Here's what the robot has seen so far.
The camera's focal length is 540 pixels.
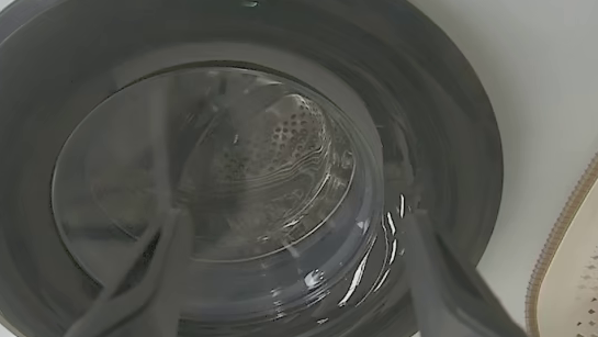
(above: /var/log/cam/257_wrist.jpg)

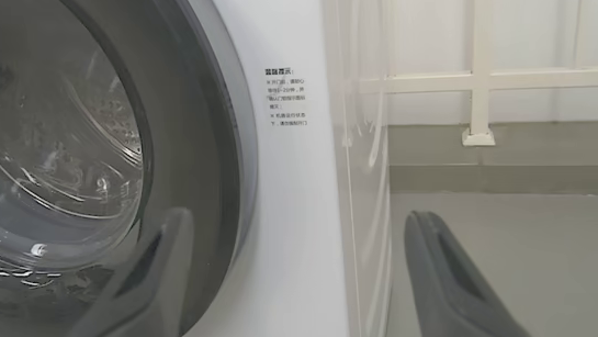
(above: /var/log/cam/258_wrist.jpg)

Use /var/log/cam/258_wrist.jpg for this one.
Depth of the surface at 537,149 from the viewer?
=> 114.7 cm
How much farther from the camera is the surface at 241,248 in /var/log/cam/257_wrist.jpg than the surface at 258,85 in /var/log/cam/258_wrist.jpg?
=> 16.3 cm
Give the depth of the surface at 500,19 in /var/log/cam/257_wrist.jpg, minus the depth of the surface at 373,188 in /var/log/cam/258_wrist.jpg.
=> -22.0 cm
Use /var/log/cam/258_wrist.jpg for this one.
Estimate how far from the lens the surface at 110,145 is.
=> 49.8 cm
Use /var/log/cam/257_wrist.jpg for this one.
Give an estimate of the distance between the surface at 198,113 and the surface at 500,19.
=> 25.8 cm
